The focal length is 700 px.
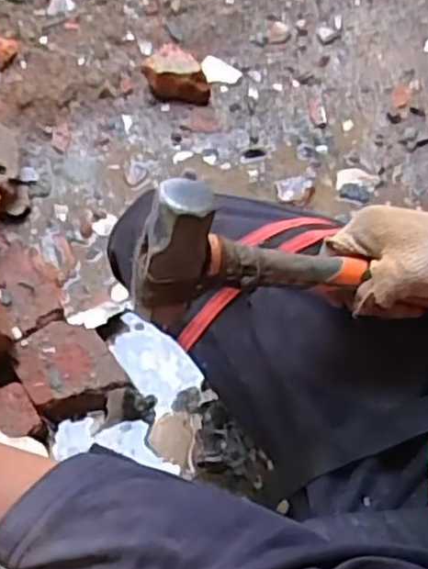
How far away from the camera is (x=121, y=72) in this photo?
3.521 ft

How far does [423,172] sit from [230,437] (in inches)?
18.20

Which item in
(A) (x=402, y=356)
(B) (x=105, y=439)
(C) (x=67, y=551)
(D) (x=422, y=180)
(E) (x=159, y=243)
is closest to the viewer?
(C) (x=67, y=551)

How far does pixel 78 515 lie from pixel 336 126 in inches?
32.32

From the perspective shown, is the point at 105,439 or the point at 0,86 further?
the point at 0,86

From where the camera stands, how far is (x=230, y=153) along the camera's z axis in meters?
1.007

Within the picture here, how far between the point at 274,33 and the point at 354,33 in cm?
12.1

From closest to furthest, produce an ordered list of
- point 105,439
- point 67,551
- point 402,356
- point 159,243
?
point 67,551
point 159,243
point 402,356
point 105,439

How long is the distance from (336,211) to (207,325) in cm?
41.8

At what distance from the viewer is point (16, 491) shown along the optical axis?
12.31 inches

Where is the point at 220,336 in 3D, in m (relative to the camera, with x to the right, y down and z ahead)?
(0.006, 0.045, 0.597)

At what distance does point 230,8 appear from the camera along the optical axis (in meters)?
1.121

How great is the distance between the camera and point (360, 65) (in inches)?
42.50

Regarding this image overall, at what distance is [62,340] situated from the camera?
2.704 feet

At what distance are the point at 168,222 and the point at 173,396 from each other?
0.427 meters

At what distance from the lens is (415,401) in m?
0.518

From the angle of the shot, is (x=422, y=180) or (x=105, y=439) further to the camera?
(x=422, y=180)

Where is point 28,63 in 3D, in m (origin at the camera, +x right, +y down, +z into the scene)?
(-0.268, -0.315, 1.070)

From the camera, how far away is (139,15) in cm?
111.1

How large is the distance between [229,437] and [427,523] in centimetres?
34.7

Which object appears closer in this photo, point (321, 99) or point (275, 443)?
point (275, 443)

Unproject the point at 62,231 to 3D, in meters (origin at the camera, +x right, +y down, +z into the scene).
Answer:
(-0.202, -0.068, 0.956)

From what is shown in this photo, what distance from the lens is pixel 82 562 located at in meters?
0.297
